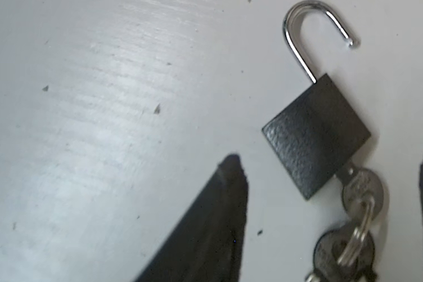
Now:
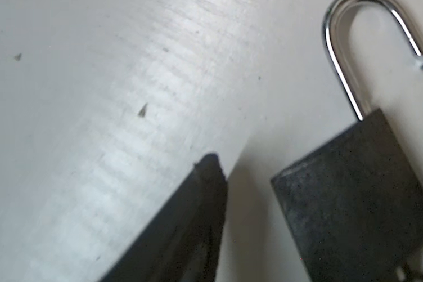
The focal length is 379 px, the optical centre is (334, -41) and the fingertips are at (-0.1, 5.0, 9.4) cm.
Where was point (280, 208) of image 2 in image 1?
[269, 145]
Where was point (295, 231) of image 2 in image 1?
[281, 155]
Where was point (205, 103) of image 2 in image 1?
[204, 95]
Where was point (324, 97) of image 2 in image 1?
[288, 74]
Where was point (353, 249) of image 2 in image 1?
[319, 157]
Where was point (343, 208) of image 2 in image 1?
[311, 134]
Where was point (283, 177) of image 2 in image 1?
[270, 125]
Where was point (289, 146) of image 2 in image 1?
[269, 108]
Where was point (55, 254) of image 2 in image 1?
[101, 225]
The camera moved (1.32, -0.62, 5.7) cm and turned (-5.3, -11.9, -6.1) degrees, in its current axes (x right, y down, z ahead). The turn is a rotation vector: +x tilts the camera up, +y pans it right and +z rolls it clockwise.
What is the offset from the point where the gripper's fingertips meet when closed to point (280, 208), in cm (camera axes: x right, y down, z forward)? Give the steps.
Match in image 1: (269, 145)
Lens distortion: small
Corrected for the turn = (269, 145) rotated by (5.3, 11.9, 6.1) degrees = (333, 97)
Shift in y = 97 - 208 = -111 px
Pixels from centre = 97 - (-41) = 138 px
Depth = (focal length * move down - pixels from centre * move ahead) / shift = (379 * (-0.62) - 138 * 5.7) / (-111) = (-234.98 - 786.6) / (-111) = -1021.58 / (-111) = 9.2 cm
Right of the camera ~ -1.3 cm
Down from the camera ~ 5.7 cm
From the fingertips = (right, down, depth) - fingertips = (-1.3, 5.7, 9.2) - (-0.1, 5.0, 9.4) = (-1.2, 0.7, -0.2) cm
Between the fingers? yes
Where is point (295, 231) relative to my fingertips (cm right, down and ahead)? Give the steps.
Match in image 1: (281, 155)
Lens distortion: small
Corrected for the turn = (281, 155) rotated by (5.3, 11.9, 6.1) degrees = (343, 108)
Shift in y = 108 - 231 = -123 px
Pixels from centre = 108 - (-41) = 149 px
Depth = (focal length * move down - pixels from centre * move ahead) / shift = (379 * (-0.62) - 149 * 5.7) / (-123) = (-234.98 - 849.3) / (-123) = -1084.28 / (-123) = 8.8 cm
Right of the camera ~ -0.9 cm
Down from the camera ~ 5.9 cm
From the fingertips = (right, down, depth) - fingertips = (-0.9, 5.9, 8.8) - (-0.1, 5.0, 9.4) = (-0.8, 0.9, -0.6) cm
Between the fingers? yes
